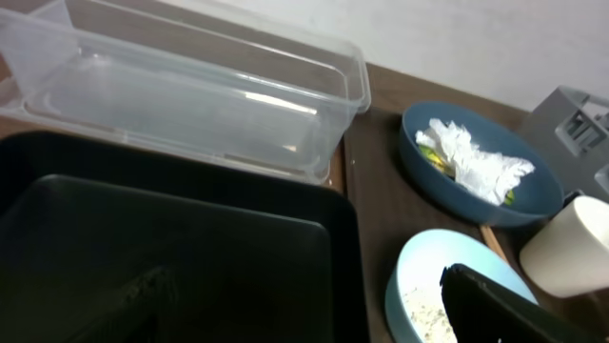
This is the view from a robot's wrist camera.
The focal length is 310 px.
Q: Which is positioned farther from the gripper's fingertips, the black tray at (39, 153) or the rice at (423, 304)?
A: the black tray
Q: Which side of the light blue bowl at (441, 248) are the jaws on in the picture, left or right?
A: left
Q: which way does the rice at (423, 304) move in the image to get to the light blue bowl at (441, 248), up or down?
A: up
